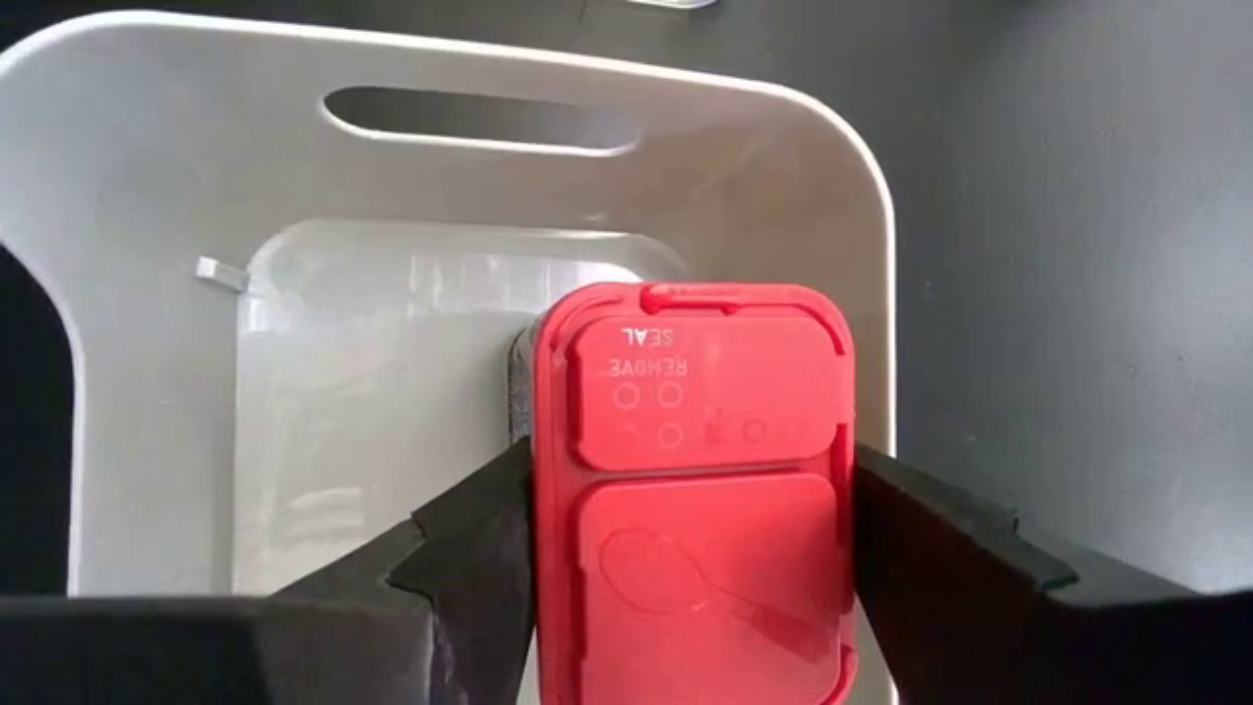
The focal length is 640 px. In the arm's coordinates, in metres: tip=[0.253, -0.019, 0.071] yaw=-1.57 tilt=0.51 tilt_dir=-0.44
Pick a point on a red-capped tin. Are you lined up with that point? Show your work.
Red-capped tin: pixel (697, 488)
Going straight down, the gripper lands at: (704, 466)
Gap right in the picture: about -0.008 m
Gap up in the picture: about -0.002 m
Picture right, in the arm's axes = (cos(yaw), sin(yaw)) = (cos(-1.57), sin(-1.57)) = (0.001, -1.000)
Picture up, in the arm's axes = (-sin(yaw), cos(yaw)) = (1.000, 0.001)
Move = gap right * picture right + gap up * picture up = -0.008 * (0.001, -1.000) + (-0.002) * (1.000, 0.001) = (-0.002, 0.008) m
New position = tip + move = (0.253, -0.019) + (-0.002, 0.008) = (0.251, -0.011) m
Distance to move = sqrt((-0.002)^2 + 0.008^2) = 0.008 m
Lined up (within 0.02 m)? 0.008 < 0.02, so yes
